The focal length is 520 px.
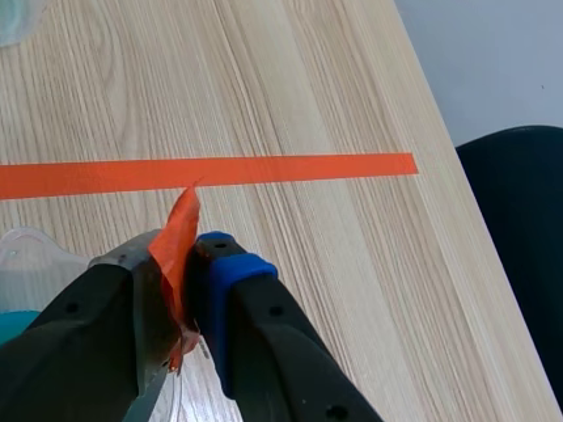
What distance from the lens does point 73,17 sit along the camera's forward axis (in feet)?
1.07

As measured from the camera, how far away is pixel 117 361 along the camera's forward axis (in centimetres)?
9.5

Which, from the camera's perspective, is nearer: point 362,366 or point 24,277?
point 24,277

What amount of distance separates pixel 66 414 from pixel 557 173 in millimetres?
504

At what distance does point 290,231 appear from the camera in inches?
14.10

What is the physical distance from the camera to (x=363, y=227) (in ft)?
1.31

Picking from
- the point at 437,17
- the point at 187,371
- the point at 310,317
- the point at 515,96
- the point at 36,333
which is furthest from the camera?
the point at 515,96

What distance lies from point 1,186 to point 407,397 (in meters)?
0.29

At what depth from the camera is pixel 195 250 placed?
11.7 cm

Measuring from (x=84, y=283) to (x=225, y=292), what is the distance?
2.7 centimetres

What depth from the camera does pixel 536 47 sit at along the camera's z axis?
95.4 cm

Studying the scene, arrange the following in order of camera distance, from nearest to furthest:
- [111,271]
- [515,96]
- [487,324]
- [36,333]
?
1. [36,333]
2. [111,271]
3. [487,324]
4. [515,96]

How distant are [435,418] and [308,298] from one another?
0.13 metres

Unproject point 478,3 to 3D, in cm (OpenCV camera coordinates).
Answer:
(33.4, -35.3, 91.8)

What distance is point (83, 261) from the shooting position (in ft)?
0.89

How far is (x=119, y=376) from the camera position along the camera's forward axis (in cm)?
9.7

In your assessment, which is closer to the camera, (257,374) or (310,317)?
(257,374)

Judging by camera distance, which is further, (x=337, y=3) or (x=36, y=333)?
(x=337, y=3)

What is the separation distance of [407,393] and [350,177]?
0.544ft

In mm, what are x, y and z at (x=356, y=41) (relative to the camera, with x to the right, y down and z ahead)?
(67, -154, 481)

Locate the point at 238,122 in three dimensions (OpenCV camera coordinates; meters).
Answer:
(-0.031, -0.063, 0.370)

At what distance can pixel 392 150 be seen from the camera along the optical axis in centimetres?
45.1

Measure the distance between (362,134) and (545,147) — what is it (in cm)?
18.4
